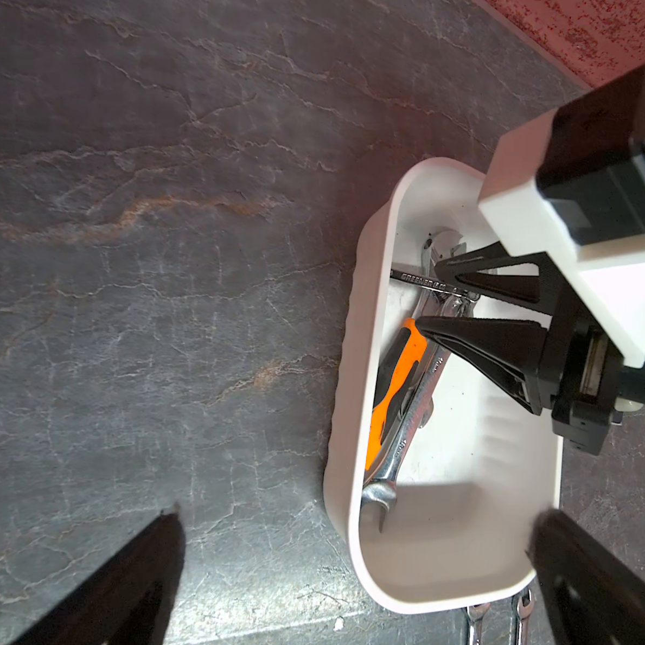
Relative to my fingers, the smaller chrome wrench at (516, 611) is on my right.
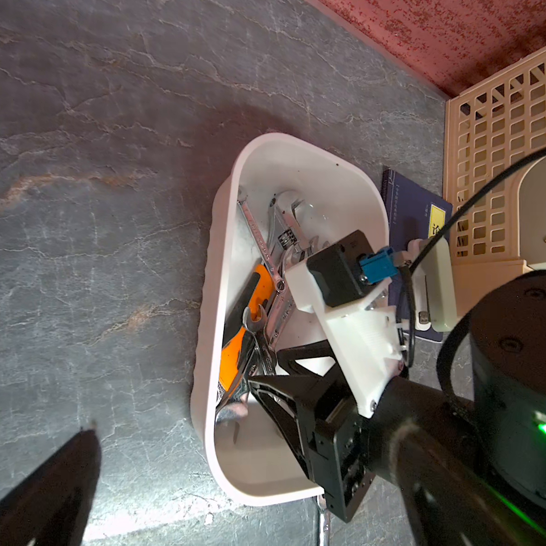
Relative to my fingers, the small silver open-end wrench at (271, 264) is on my right.
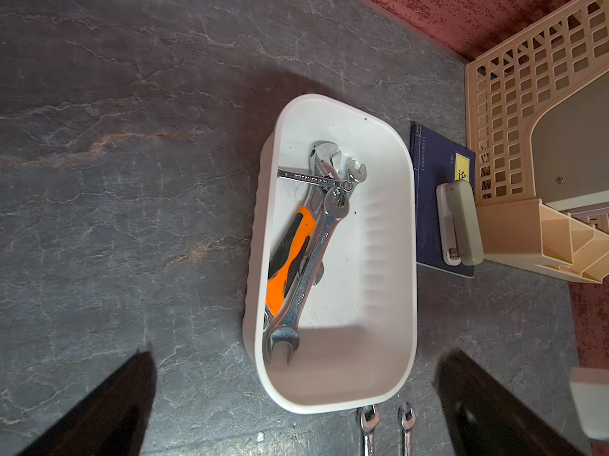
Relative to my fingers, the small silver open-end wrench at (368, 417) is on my right.
